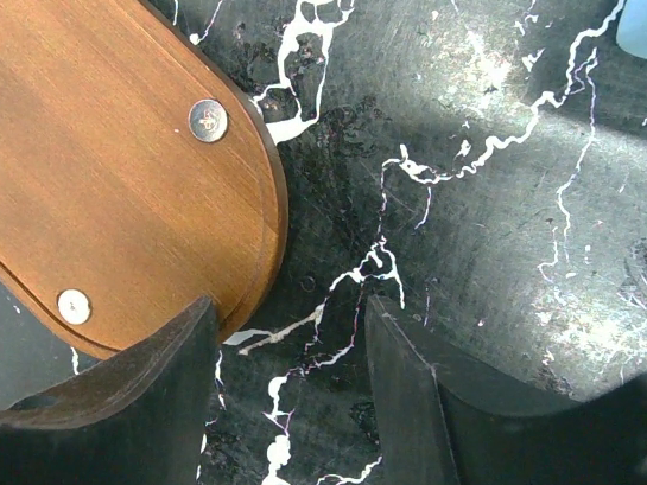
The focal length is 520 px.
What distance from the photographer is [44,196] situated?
0.156 m

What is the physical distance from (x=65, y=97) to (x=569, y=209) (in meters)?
0.150

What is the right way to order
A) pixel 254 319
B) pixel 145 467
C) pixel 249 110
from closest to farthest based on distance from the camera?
pixel 145 467 < pixel 249 110 < pixel 254 319

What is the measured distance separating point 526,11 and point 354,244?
0.270ft

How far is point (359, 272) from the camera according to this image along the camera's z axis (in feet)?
0.552

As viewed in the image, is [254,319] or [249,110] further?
[254,319]

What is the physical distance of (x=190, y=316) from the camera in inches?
4.92

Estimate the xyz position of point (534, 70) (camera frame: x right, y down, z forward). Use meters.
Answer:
(0.059, -0.048, 0.146)

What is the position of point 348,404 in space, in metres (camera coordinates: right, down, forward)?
(0.008, 0.056, 0.178)

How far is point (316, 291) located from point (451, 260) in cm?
4.5

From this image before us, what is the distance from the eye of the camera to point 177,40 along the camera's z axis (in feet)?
0.448

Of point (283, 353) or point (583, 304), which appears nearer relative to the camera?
point (583, 304)

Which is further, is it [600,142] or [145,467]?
[600,142]

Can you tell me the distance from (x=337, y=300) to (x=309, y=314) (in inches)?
0.45

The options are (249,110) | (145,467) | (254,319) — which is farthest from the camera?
(254,319)

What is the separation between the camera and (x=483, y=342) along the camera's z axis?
0.164 m

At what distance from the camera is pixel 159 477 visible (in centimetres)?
8.2

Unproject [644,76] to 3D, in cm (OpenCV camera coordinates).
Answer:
(8.6, -4.4, 14.1)

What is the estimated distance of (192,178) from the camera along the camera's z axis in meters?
0.144

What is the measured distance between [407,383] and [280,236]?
6.6cm

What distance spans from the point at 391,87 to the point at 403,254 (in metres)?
0.051

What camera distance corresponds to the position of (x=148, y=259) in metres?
0.153

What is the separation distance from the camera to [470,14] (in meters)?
0.146
